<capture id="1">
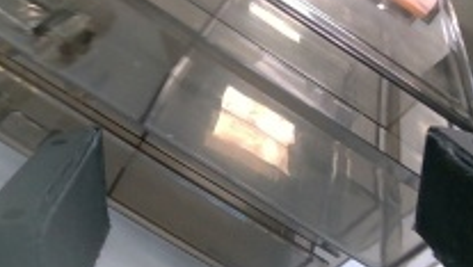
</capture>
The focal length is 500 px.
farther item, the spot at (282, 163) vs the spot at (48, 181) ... The spot at (282, 163).
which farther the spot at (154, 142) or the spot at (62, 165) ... The spot at (154, 142).
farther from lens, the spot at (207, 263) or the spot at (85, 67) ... The spot at (207, 263).
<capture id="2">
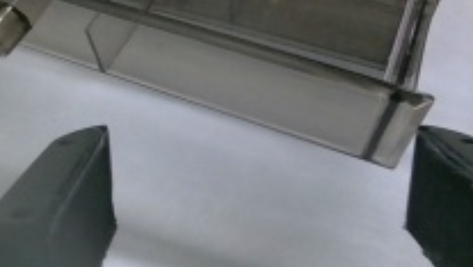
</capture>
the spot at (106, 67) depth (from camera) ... 133 millimetres.
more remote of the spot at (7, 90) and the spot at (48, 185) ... The spot at (7, 90).
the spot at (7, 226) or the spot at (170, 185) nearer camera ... The spot at (7, 226).
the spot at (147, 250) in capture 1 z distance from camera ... 183 millimetres.
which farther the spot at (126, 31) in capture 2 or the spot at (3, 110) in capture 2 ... The spot at (3, 110) in capture 2.
